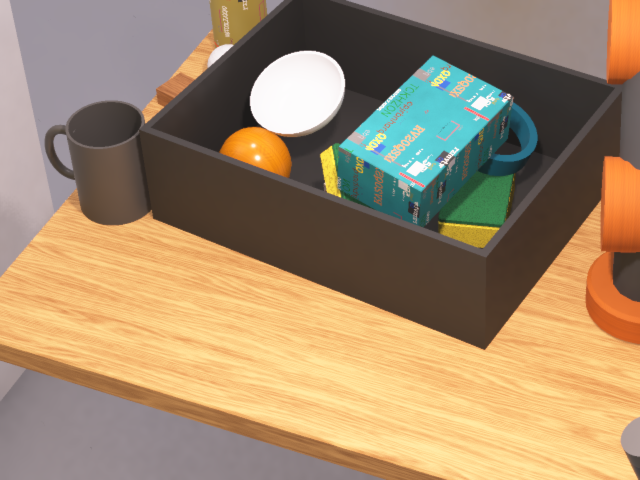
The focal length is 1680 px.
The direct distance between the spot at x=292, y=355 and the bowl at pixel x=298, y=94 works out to 1 ft.
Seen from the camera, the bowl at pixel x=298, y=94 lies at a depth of 6 ft.
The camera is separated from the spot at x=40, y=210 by 8 ft.
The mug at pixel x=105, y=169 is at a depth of 6 ft.
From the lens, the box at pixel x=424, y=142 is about 5 ft away.
